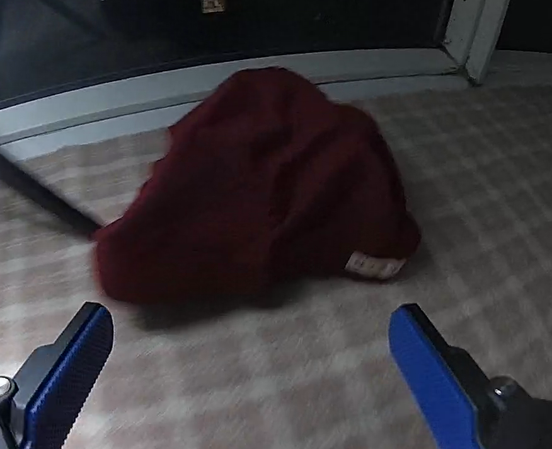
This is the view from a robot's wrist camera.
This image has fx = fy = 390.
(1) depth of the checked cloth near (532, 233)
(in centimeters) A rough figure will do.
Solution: Its depth is about 27 centimeters.
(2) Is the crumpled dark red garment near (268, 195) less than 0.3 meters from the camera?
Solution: yep
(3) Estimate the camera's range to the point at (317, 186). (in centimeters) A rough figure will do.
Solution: Roughly 21 centimeters.
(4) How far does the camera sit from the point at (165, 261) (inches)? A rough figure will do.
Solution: I'd estimate 8 inches.
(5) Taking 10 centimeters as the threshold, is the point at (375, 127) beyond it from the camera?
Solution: yep
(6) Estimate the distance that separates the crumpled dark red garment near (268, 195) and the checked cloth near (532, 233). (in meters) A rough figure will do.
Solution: About 0.23 meters.
